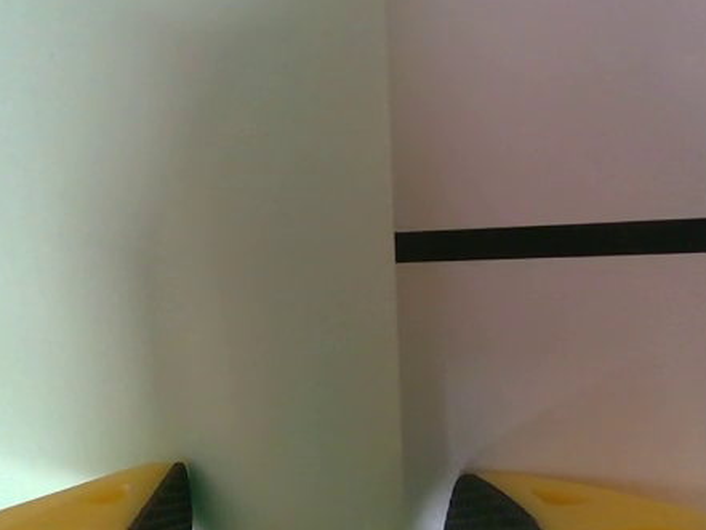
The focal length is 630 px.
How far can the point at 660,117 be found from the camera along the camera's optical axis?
0.067 m

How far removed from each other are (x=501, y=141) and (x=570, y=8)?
15 millimetres

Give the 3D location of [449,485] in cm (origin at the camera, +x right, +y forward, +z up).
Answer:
(1.3, 8.8, -3.0)

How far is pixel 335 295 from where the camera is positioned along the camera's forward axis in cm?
8.1

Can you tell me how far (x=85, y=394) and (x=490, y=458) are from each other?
0.203 feet

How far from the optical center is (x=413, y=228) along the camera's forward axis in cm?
7.7

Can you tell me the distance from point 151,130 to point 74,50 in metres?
0.014

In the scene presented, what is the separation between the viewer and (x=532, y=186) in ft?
0.237

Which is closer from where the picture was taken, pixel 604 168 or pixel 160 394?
pixel 604 168

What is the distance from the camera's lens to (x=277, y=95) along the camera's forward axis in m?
0.074

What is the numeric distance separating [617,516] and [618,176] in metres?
0.038

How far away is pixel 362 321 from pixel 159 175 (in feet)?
0.107

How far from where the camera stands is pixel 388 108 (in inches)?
2.86

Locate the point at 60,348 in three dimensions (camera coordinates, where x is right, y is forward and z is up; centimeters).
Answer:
(-4.5, 9.6, -1.3)

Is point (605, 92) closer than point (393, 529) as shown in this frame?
Yes

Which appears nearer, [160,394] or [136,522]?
[136,522]

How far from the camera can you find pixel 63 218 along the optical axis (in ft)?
0.287

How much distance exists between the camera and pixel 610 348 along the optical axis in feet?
0.250

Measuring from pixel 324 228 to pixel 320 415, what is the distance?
0.027m

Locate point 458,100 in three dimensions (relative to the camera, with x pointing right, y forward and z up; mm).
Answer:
(12, 71, 18)

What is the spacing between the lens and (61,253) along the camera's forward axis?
90 mm
